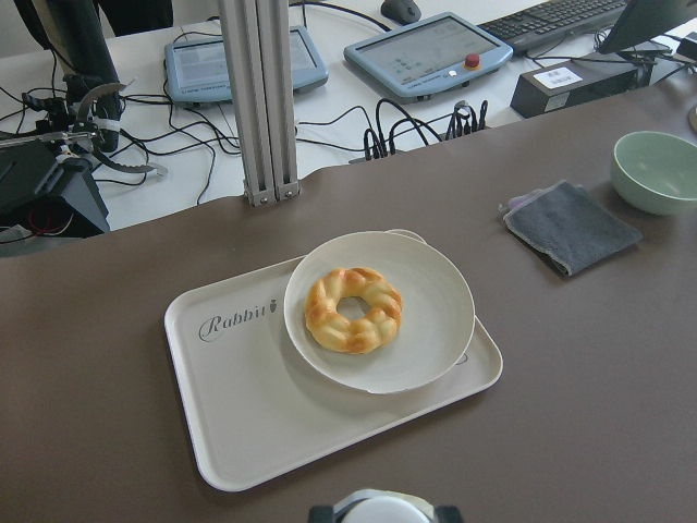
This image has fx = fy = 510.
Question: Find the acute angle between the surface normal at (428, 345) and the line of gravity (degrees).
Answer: 1 deg

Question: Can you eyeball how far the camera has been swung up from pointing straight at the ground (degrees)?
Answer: 41 deg

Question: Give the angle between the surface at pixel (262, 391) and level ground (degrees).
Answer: 1 deg

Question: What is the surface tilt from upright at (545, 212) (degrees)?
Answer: 86 deg

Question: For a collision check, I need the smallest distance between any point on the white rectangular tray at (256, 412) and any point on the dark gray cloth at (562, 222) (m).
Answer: 0.15 m

